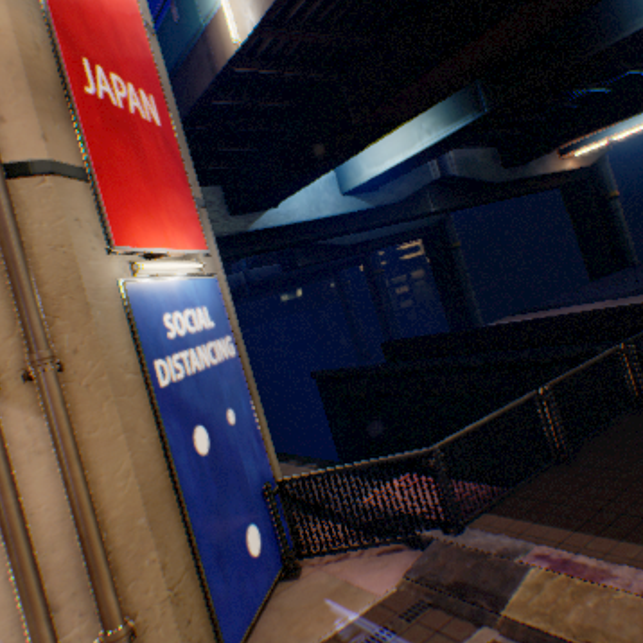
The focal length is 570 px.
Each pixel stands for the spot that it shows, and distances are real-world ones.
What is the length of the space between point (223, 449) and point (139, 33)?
6.31m

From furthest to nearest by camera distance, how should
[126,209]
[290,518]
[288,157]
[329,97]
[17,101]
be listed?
[288,157] → [329,97] → [290,518] → [126,209] → [17,101]

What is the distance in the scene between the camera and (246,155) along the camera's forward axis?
19.8m

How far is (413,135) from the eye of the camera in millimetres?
20397

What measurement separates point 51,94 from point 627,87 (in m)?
25.7

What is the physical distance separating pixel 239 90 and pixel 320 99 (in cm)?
229

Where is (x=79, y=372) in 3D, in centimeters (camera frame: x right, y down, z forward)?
(-236, 47, 580)

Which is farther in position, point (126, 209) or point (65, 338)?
point (126, 209)

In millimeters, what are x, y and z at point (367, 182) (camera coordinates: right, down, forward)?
(1951, -5949, 23655)

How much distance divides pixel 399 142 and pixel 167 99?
13545 mm

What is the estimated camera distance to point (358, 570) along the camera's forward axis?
814 cm

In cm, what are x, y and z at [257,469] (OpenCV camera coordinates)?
(-91, 210, 864)

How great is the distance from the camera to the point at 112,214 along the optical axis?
21.6 feet

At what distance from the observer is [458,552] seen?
7.32 metres

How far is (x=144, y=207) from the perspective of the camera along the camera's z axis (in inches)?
289

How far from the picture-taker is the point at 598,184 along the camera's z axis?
36753 millimetres

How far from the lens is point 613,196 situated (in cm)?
3698

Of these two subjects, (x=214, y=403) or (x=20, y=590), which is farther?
(x=214, y=403)

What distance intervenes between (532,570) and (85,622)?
451cm

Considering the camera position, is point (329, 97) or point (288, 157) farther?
point (288, 157)

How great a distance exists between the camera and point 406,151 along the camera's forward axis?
20.9 metres

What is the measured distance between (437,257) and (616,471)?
143ft

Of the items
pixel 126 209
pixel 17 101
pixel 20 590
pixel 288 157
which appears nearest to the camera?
pixel 20 590
